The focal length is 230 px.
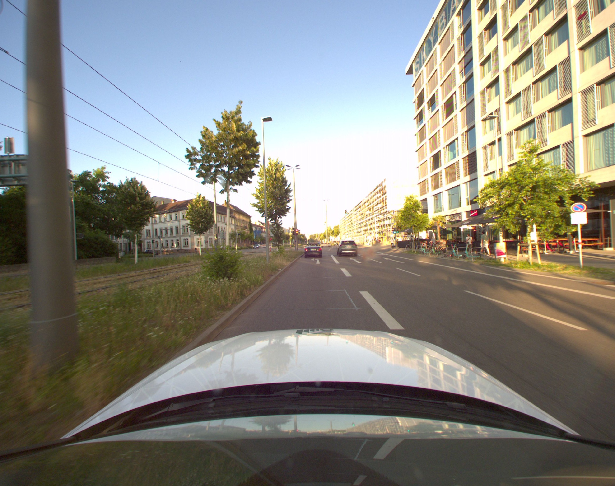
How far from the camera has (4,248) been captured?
18.8 metres

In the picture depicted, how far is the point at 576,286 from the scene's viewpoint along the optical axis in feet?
23.8

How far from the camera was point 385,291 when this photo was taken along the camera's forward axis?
685 centimetres

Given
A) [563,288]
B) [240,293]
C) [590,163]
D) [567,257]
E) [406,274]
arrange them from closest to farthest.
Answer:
[240,293] < [563,288] < [406,274] < [567,257] < [590,163]

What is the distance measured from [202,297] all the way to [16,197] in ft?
98.6

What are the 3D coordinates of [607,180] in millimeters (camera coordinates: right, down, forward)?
(17556, -3588, 13656)

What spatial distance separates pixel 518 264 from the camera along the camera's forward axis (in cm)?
1180

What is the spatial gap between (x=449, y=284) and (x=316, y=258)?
46.9ft

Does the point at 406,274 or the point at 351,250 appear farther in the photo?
the point at 351,250

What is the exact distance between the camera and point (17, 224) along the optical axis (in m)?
20.2

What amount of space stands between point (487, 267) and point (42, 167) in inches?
623

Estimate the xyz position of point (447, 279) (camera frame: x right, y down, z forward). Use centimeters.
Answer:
(522, 143, 885)

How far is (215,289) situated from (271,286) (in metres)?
2.58

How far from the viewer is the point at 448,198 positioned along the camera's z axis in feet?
112

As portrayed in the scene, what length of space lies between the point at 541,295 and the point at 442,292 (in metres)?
2.45

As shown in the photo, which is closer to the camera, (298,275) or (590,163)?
(298,275)

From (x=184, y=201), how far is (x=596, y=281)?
81.5 m

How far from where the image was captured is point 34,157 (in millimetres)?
2540

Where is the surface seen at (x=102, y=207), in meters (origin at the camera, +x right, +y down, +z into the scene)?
(-40.83, -6.65, 44.81)

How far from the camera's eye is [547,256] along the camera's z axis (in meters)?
14.5

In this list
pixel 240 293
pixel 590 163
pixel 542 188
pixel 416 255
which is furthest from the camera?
pixel 416 255

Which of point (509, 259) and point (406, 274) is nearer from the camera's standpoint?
point (406, 274)

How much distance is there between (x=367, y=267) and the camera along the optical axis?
1297 cm
